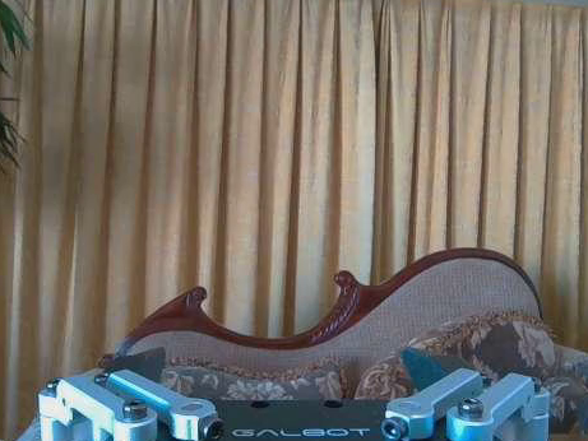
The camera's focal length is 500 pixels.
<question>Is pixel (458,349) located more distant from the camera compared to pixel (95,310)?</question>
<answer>no</answer>
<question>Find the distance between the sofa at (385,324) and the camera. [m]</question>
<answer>1.90 metres</answer>
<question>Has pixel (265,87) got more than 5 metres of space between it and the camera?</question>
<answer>no</answer>
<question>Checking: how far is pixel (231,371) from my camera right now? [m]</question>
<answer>1.63 metres</answer>
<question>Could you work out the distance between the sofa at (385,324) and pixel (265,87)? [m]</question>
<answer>1.27 metres</answer>
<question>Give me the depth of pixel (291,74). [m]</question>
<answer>2.47 metres</answer>
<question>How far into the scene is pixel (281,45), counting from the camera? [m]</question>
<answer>2.47 metres</answer>
